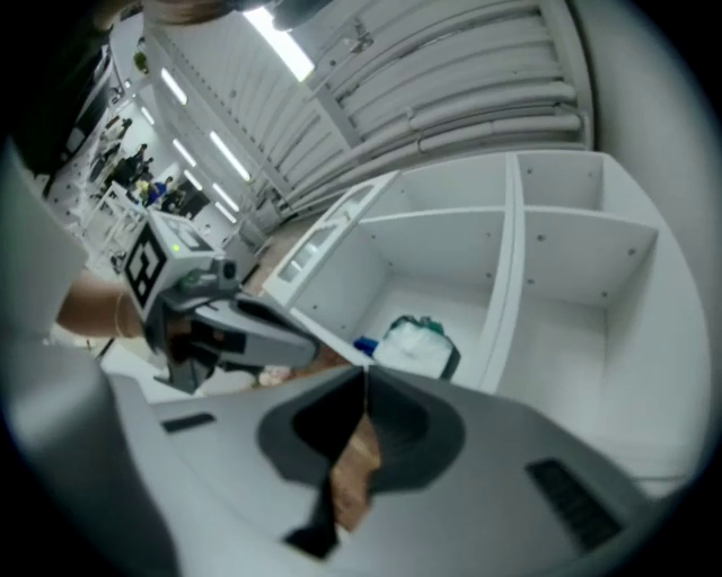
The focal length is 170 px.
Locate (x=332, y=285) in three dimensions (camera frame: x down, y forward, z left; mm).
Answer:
(4, 471, 90)

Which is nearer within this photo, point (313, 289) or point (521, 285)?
point (521, 285)

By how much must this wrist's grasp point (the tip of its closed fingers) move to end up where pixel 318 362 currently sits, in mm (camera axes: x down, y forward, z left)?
(264, 537, 179)

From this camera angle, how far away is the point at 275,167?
2.523m

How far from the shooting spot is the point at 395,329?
222 millimetres

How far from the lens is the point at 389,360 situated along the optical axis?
20.0 centimetres

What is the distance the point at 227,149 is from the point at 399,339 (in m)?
3.872

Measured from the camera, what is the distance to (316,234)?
2.007ft

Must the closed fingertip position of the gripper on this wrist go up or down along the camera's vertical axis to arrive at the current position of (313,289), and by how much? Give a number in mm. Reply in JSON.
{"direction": "up", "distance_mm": 40}

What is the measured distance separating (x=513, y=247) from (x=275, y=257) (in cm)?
229.7

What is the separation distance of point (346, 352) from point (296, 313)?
19.0 centimetres

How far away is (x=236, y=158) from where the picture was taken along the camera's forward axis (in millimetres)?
2314

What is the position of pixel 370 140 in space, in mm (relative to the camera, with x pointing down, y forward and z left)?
(-1099, 1074, -46)

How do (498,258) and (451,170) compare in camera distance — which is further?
(451,170)

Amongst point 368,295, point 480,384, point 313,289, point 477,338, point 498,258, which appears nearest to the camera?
point 480,384

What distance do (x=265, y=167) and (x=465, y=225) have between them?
348.4 centimetres

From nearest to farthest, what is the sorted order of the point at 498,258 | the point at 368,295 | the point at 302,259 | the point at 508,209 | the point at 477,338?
1. the point at 508,209
2. the point at 498,258
3. the point at 477,338
4. the point at 302,259
5. the point at 368,295

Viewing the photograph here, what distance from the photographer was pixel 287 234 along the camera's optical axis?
252.1cm

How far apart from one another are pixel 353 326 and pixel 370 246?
0.268m

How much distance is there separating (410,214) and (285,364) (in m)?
0.376

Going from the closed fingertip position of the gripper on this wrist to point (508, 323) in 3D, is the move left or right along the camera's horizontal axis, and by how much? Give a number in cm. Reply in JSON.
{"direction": "right", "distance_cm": 15.8}

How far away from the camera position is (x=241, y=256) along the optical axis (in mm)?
2134

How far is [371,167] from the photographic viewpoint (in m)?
1.265

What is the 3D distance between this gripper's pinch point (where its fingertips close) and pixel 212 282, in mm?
141

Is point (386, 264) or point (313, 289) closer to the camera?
point (313, 289)

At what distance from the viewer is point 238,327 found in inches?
4.12

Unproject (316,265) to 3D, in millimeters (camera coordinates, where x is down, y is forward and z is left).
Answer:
(-49, 432, 125)
